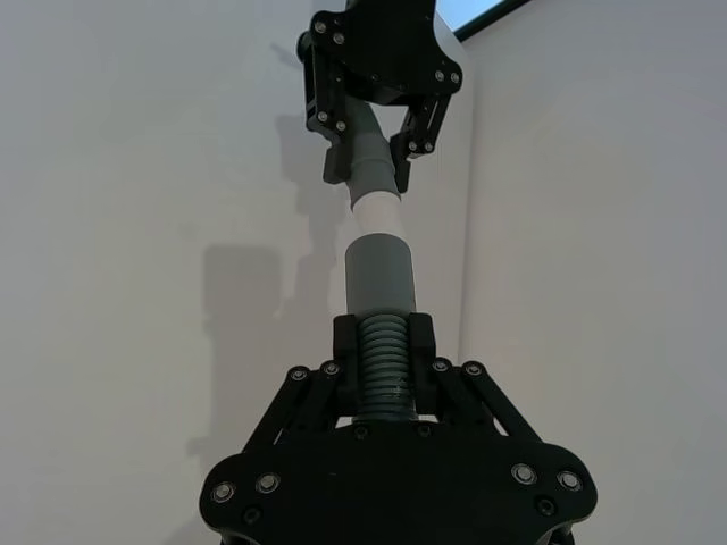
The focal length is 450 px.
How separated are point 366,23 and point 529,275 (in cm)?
34.2

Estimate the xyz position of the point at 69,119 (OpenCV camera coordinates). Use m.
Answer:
(-0.181, -0.096, 0.276)

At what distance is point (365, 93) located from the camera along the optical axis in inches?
9.43

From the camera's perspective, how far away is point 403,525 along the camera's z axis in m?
0.10

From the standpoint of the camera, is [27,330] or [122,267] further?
[122,267]

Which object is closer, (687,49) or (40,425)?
(40,425)

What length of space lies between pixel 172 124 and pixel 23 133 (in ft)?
0.29

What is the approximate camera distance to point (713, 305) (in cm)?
33.9

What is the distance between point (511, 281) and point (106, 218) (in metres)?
0.40

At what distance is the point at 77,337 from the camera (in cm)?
25.1

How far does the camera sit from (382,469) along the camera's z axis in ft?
0.37

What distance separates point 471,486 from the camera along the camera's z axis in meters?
0.11

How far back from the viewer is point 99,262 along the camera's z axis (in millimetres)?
271

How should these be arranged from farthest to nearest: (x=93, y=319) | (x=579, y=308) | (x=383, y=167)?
(x=579, y=308), (x=93, y=319), (x=383, y=167)

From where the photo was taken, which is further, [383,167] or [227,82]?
[227,82]

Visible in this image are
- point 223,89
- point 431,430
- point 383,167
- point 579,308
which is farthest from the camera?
point 579,308

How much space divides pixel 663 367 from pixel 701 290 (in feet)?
0.22

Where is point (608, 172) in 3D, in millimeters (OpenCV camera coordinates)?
(256, -104, 458)

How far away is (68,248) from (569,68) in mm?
594

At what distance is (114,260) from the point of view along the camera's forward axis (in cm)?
27.7

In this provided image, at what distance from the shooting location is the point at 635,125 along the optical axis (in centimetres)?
45.8

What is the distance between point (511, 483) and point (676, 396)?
30.7 centimetres

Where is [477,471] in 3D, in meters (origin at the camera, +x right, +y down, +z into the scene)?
(0.029, 0.050, 0.111)
